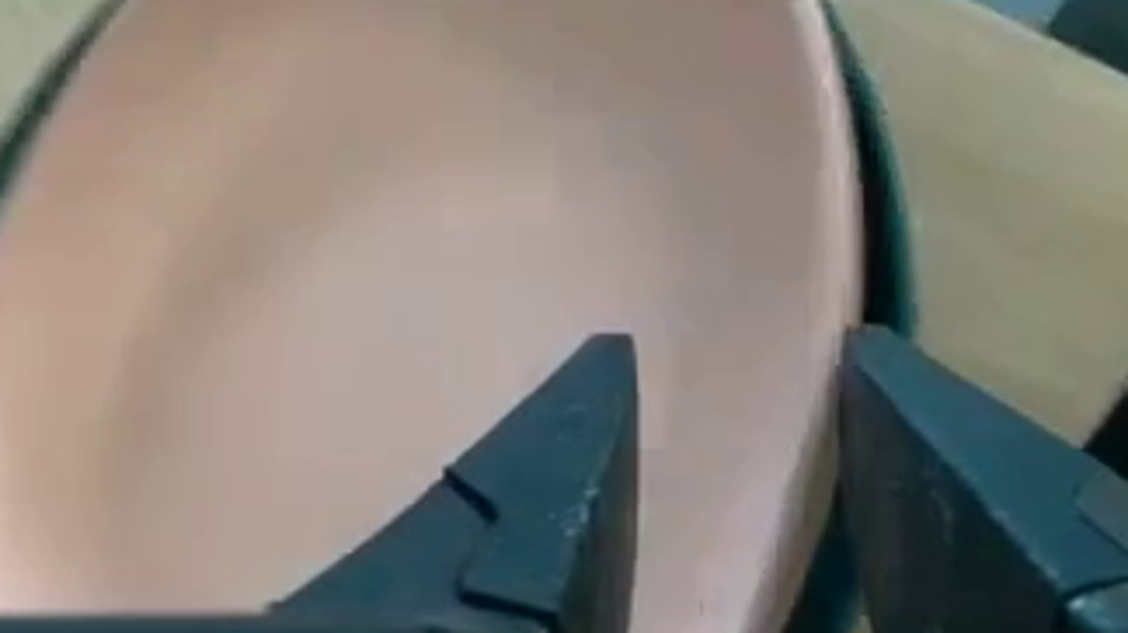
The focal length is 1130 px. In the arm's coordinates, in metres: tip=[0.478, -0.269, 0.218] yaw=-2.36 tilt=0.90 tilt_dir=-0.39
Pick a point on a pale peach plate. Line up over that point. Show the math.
Pale peach plate: at (436, 144)
Going straight down, the gripper lands at: (884, 481)
Gap right in the picture: about -0.076 m
Gap up in the picture: about 0.067 m
Picture right, in the arm's axes = (cos(yaw), sin(yaw)) = (cos(-2.36), sin(-2.36)) = (-0.710, -0.704)
Picture up, in the arm's axes = (-sin(yaw), cos(yaw)) = (0.704, -0.710)
Move = gap right * picture right + gap up * picture up = -0.076 * (-0.710, -0.704) + 0.067 * (0.704, -0.710) = (0.101, 0.006) m
New position = tip + move = (0.478, -0.269) + (0.101, 0.006) = (0.579, -0.263) m
Length of the move = sqrt(0.101^2 + 0.006^2) = 0.101 m
Lined up already (within 0.02 m)? 0.101 >= 0.02, so no
